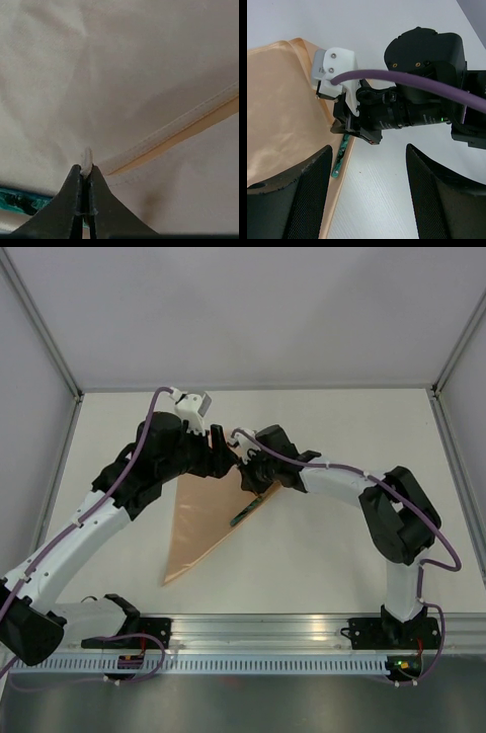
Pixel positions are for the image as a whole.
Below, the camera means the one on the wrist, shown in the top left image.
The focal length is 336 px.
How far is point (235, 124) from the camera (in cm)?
18.4
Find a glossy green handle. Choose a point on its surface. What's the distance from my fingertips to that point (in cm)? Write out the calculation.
Where the fingertips would meet: pixel (85, 173), depth: about 14.9 cm
Glossy green handle: pixel (1, 195), depth: about 20.0 cm
Forward = object depth - fingertip depth = 20.0 - 14.9 = 5.1 cm
Right of the fingertips: about -5.1 cm
Down from the fingertips: about 2.1 cm
Total distance = sqrt(forward^2 + right^2 + down^2) = sqrt(5.1^2 + (-5.1)^2 + 2.1^2) = 7.5 cm
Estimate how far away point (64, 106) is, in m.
0.197
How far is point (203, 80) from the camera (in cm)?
18.4
